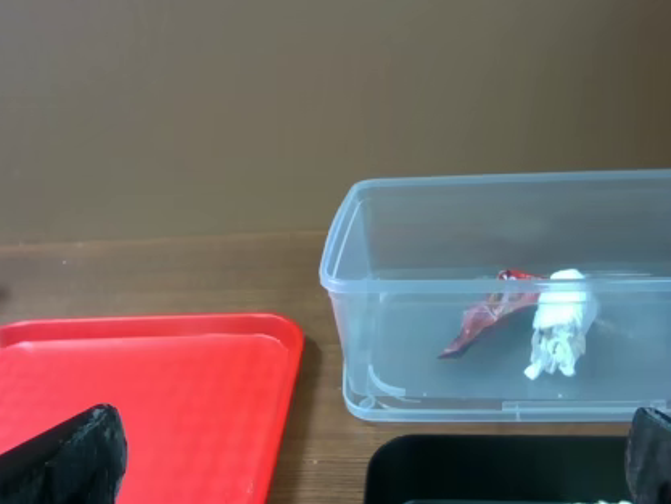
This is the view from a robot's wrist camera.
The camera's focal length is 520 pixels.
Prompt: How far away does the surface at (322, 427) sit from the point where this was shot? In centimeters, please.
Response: 35.0 cm.

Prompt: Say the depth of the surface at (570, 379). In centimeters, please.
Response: 34.0 cm.

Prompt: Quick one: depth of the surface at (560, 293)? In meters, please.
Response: 0.290 m.

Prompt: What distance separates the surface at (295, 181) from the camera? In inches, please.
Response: 24.3 in.

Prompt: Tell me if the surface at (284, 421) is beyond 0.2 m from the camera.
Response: Yes.

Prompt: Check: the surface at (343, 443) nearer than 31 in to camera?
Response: Yes.

